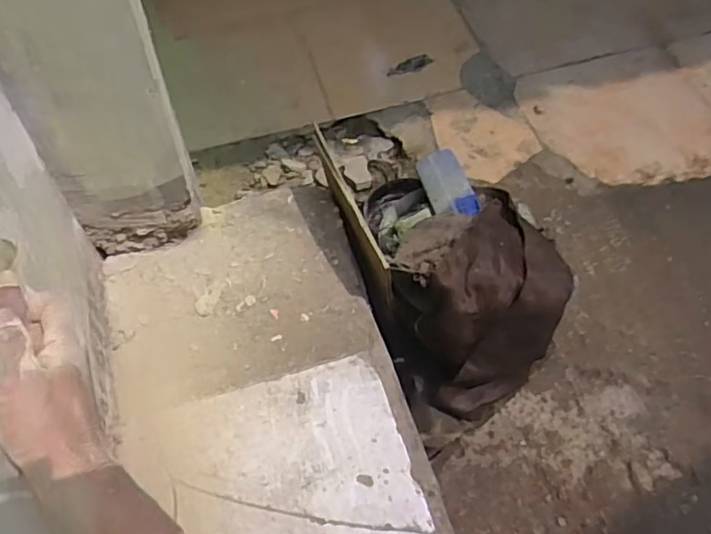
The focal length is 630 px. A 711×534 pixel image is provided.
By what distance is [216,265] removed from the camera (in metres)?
0.835

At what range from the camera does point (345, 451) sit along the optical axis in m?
0.697

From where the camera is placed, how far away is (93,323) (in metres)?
0.719

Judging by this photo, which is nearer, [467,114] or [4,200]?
[4,200]

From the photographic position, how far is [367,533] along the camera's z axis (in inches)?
25.56

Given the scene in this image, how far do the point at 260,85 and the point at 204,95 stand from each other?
0.453 ft

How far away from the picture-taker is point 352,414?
72.0cm

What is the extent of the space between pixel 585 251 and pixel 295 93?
0.761 meters

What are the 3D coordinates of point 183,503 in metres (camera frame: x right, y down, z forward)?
(-0.179, 0.245, 0.657)

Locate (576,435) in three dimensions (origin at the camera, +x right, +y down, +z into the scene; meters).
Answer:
(0.358, 0.272, 1.022)

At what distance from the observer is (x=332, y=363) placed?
2.479 ft

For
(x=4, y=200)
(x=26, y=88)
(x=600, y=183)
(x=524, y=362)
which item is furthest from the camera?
(x=600, y=183)

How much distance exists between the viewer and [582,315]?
3.731 ft

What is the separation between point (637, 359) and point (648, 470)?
0.187 meters

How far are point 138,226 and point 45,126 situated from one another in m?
0.183

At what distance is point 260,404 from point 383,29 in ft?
3.713

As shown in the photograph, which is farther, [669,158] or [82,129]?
[669,158]

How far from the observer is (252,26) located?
1.616 metres

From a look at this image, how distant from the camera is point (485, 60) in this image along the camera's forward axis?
1.502 meters

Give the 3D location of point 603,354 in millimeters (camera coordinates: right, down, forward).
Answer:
(431, 151, 1097)

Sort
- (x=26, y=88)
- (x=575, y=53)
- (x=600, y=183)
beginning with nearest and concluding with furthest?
1. (x=26, y=88)
2. (x=600, y=183)
3. (x=575, y=53)

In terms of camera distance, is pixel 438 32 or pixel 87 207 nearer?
pixel 87 207

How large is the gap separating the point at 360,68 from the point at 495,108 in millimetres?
341
